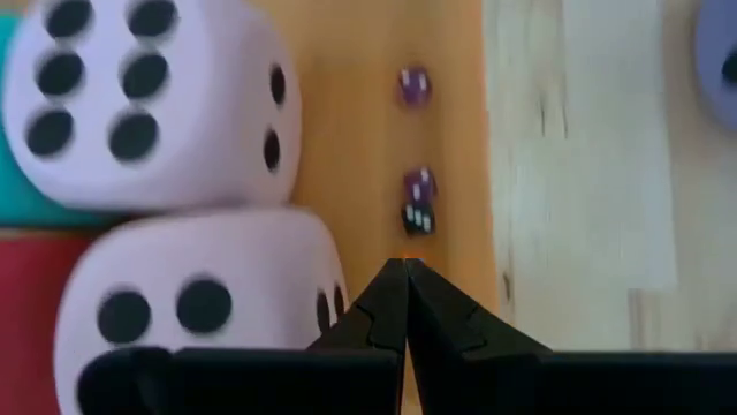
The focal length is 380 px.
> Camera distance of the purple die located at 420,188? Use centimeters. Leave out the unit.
17.1
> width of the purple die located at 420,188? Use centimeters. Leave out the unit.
1.4
